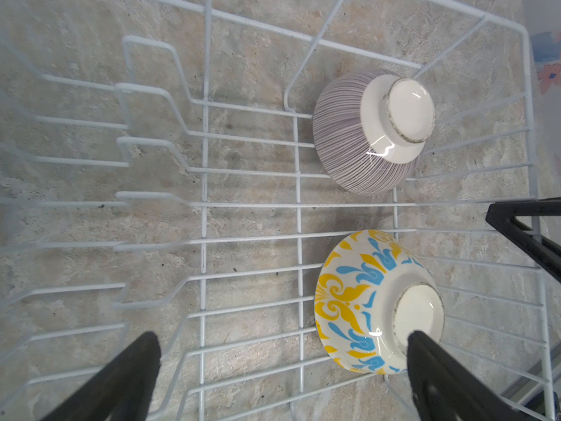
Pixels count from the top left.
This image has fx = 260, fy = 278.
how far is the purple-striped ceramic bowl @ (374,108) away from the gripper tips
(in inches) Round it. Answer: 7 in
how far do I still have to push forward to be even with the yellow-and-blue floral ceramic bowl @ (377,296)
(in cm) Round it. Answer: 8 cm
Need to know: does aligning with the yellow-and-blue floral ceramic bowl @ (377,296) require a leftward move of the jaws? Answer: nope
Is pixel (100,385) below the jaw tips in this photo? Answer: yep
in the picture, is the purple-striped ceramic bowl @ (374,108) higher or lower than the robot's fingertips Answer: higher
